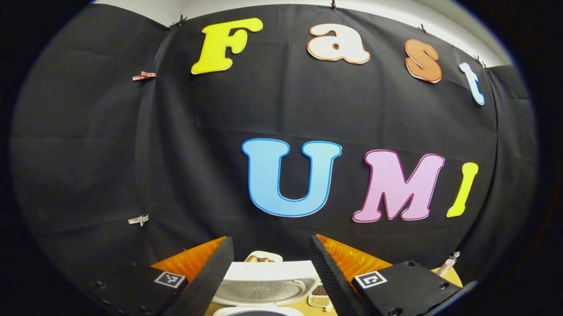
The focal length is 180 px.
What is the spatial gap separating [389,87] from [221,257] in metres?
0.699

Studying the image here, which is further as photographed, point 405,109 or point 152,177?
point 152,177

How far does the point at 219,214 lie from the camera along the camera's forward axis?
2.087 feet

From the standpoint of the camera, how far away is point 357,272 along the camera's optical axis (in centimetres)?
7.8

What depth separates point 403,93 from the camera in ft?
1.628

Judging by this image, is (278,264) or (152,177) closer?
(278,264)

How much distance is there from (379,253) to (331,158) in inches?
20.40

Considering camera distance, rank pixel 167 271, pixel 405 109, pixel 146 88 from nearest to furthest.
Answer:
pixel 167 271, pixel 405 109, pixel 146 88

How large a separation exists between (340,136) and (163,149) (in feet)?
2.313

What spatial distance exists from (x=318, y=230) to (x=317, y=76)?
0.627m

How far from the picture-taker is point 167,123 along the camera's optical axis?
0.618 metres

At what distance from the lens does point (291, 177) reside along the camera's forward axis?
59.5 cm

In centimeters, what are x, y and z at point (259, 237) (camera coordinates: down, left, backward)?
(35.4, 8.1, -62.9)

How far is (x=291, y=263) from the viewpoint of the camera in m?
0.243

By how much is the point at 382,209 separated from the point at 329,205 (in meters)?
0.207

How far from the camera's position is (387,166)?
1.758 ft

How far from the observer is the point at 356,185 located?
562mm

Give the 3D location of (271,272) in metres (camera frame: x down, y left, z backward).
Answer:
(0.200, 0.012, -0.220)

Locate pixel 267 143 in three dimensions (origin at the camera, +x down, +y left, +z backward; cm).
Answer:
(-5.5, 4.6, -59.6)

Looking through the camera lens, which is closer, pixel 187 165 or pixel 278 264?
pixel 278 264

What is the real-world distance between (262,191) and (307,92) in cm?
42.0

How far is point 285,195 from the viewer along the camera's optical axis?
0.603m

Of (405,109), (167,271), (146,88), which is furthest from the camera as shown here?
(146,88)
